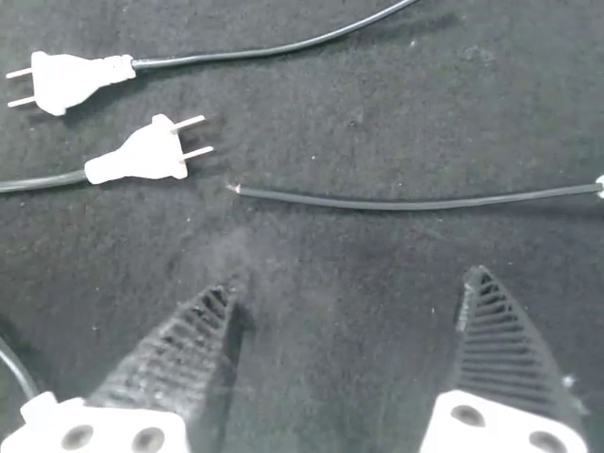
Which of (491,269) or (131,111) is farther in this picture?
(131,111)

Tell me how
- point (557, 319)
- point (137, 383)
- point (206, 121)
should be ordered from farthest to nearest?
point (206, 121) → point (557, 319) → point (137, 383)

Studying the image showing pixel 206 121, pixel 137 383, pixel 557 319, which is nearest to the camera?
pixel 137 383

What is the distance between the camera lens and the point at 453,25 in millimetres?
168

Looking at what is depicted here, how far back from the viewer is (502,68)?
164mm

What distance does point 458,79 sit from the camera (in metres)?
0.165

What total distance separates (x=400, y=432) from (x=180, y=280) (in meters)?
0.099

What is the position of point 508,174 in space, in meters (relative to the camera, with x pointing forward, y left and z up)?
(0.159, -0.078, 0.017)

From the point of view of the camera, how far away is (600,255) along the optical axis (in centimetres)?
15.3

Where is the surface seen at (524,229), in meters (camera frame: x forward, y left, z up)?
(0.156, -0.083, -0.003)

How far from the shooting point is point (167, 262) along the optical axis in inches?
6.69

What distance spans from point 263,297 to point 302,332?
20 millimetres

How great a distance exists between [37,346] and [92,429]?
12.0cm

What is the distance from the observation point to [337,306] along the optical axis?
161 mm

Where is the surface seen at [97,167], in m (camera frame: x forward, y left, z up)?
(0.170, 0.078, 0.021)

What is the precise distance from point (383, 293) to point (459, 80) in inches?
3.41

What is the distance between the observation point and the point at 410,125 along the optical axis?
0.543 ft

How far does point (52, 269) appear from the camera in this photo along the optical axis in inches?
6.87

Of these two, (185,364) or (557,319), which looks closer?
(185,364)

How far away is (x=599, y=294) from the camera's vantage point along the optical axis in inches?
5.95

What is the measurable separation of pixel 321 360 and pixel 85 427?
0.098 meters

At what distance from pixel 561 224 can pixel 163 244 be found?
14.9 centimetres
